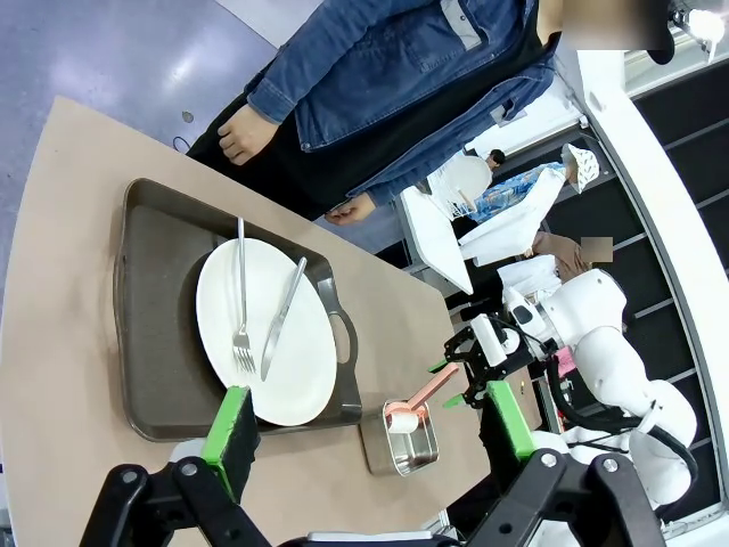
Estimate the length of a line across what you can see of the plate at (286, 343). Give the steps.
Real size ≈ 25.1 cm
Edges: (222, 245), (310, 421)
Size in pixels = √((310 - 222)² + (421 - 245)²) = 197 px
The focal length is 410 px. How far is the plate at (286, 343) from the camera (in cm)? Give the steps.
Distance from the camera = focal length × real size / size in pixels = 410 × 25.1 / 197 = 52.2 cm
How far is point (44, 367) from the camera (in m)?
0.273
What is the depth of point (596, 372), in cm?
54.9
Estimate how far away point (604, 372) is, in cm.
53.5
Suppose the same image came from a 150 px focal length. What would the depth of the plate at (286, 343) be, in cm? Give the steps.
Distance from the camera = focal length × real size / size in pixels = 150 × 25.1 / 197 = 19.1 cm
